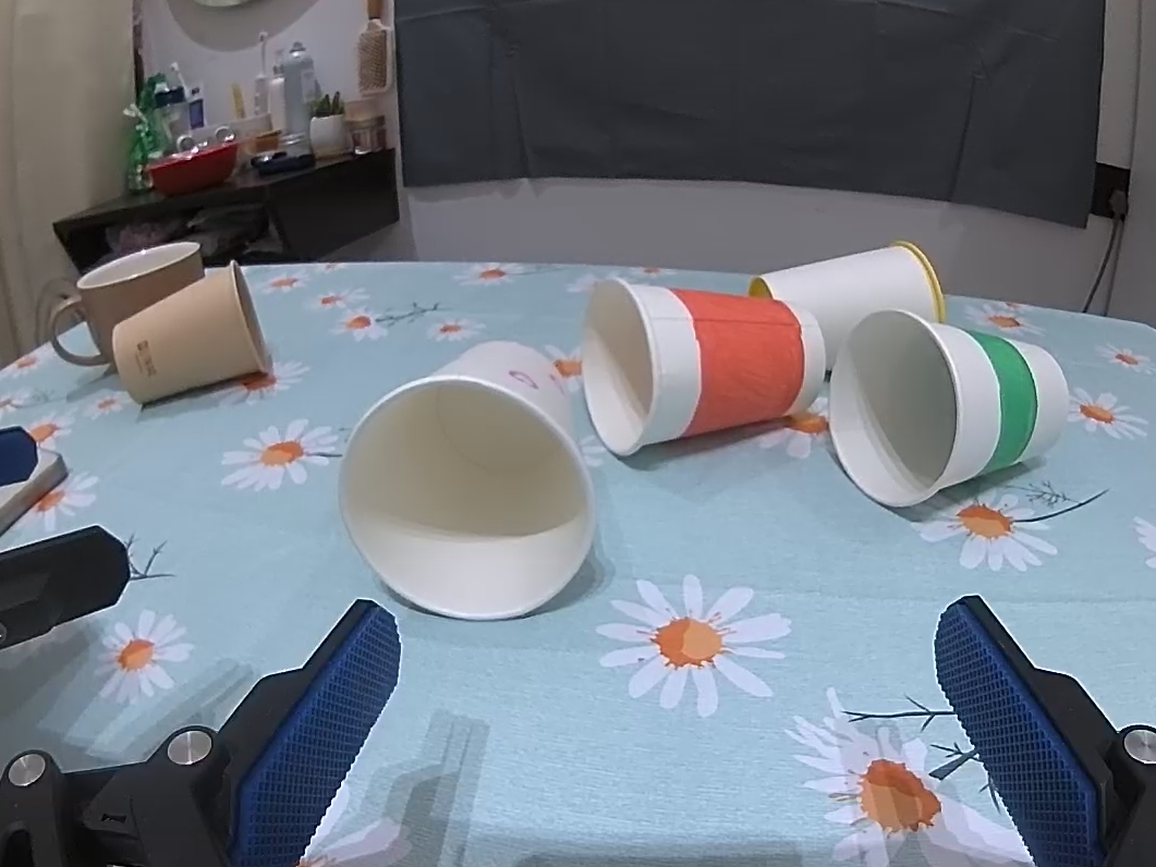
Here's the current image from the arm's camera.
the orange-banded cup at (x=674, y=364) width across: 0.058 metres.
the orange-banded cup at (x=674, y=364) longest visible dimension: 0.107 metres.
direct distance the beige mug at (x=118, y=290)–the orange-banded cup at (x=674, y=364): 0.363 metres.
